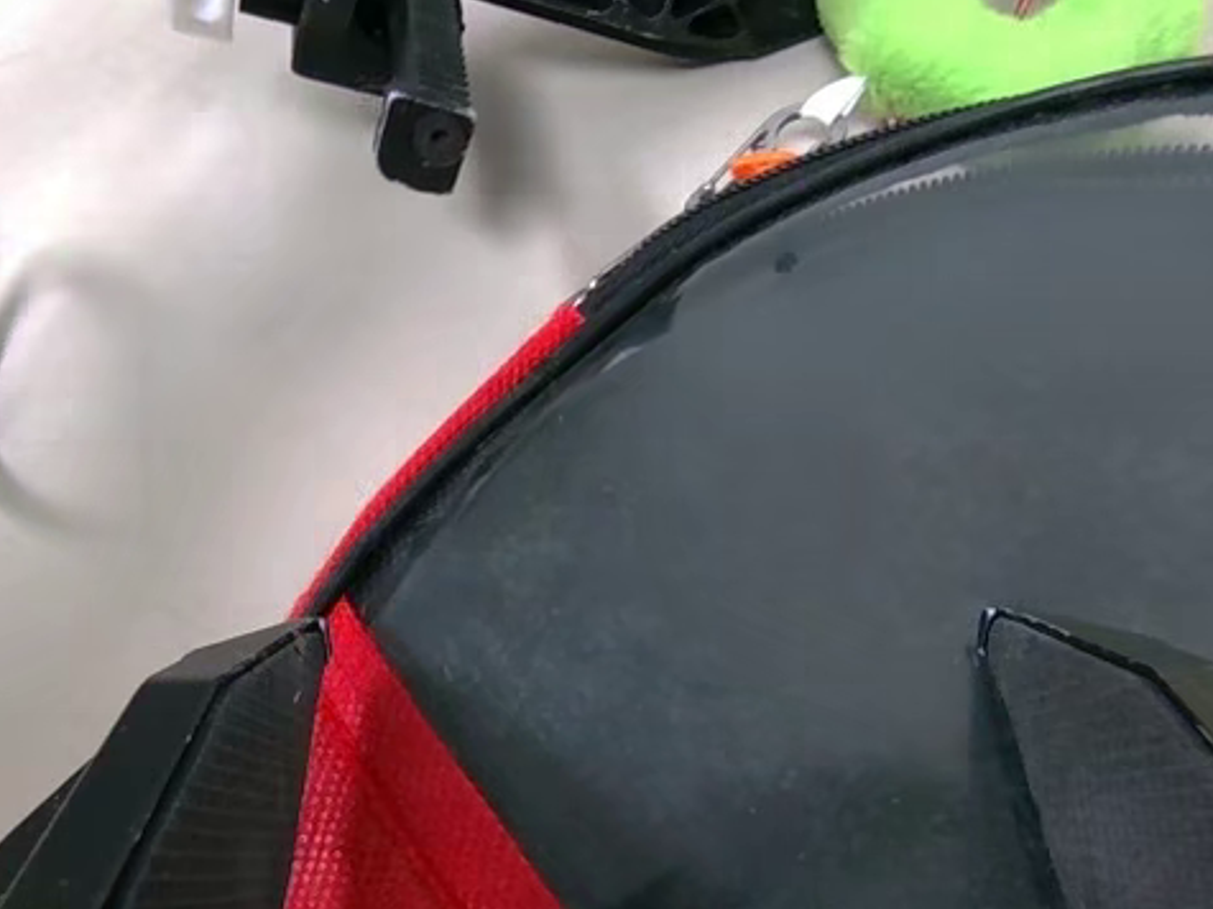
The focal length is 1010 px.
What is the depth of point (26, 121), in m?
0.23
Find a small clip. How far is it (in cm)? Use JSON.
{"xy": [828, 108], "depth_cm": 17.6}
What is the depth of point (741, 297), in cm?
13.2
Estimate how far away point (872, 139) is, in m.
0.14
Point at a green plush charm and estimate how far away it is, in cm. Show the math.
Position in the image: (902, 14)
Endpoints: (828, 31), (1198, 31)
Size in the image = 1198 − 828 = 370 px
True size ≈ 5.9 cm
Distance from the camera = focal length × true size / size in the image = 1010 × 5.9 / 370 = 16.1 cm
